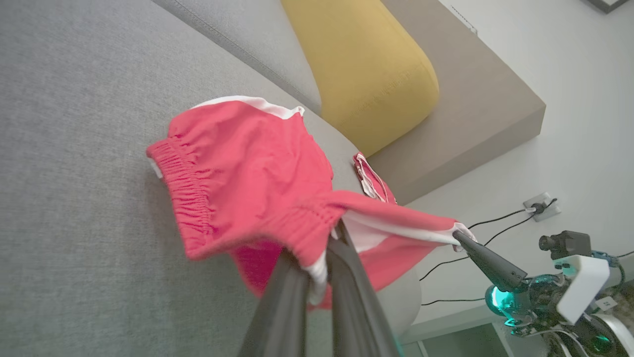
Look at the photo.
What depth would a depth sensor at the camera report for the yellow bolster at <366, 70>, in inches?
30.9 in

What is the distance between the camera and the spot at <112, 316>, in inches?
5.0 in

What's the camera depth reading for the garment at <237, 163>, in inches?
8.9 in

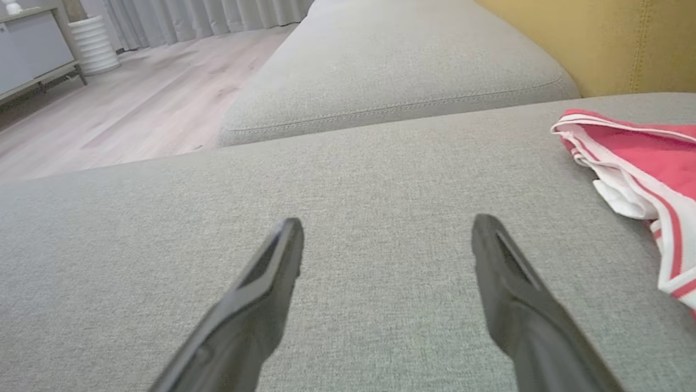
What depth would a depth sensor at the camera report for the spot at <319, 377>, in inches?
7.3 in

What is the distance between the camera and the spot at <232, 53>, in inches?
112.3 in

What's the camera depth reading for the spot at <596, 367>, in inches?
2.5 in

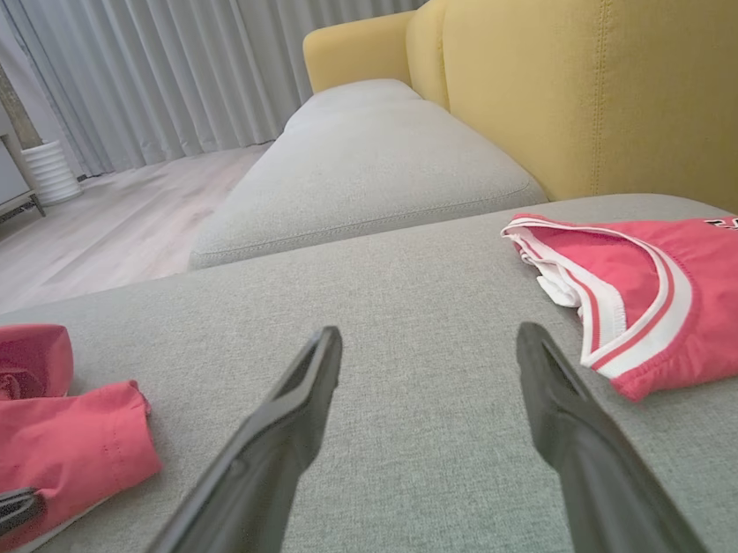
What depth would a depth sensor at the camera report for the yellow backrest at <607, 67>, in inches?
19.9 in

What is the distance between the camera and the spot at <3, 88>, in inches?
112.5 in

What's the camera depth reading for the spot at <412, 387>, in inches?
9.1 in

